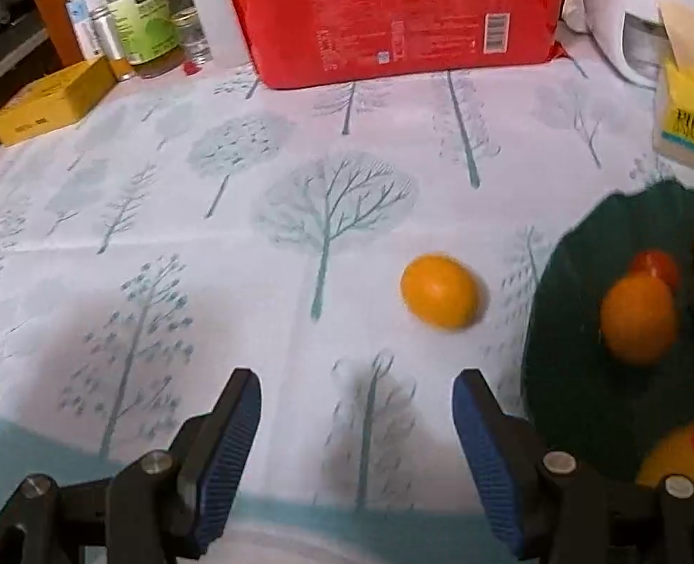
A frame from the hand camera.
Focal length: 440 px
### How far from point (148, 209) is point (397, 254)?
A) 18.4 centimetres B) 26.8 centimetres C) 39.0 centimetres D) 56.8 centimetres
A)

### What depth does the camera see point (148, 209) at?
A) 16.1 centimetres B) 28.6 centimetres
B)

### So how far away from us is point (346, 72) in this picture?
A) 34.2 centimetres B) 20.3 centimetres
A)

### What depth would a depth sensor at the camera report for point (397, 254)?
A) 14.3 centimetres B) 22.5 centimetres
B)

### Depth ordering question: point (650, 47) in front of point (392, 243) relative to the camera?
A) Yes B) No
B)

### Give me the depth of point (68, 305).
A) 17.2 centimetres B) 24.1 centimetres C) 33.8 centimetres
B)

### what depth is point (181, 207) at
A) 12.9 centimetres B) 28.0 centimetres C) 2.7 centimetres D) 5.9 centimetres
B)

